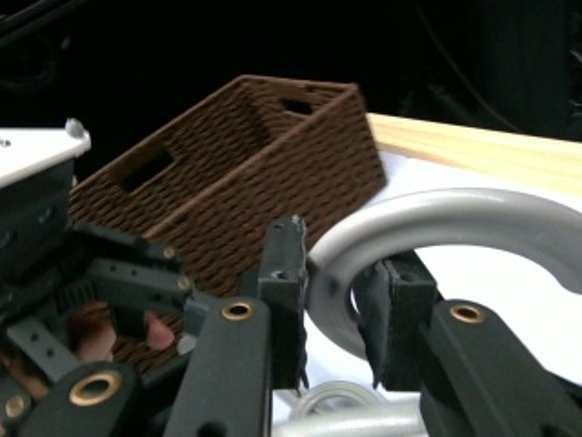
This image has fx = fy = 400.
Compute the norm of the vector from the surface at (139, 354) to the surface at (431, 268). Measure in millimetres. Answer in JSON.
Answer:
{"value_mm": 264}
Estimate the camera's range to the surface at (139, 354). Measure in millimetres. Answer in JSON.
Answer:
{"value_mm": 345}
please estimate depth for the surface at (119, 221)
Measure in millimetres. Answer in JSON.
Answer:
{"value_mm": 553}
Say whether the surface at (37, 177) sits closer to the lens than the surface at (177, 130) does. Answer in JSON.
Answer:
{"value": true}
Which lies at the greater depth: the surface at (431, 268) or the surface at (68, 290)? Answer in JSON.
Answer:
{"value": "surface at (431, 268)"}
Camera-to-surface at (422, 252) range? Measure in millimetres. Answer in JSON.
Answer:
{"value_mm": 350}
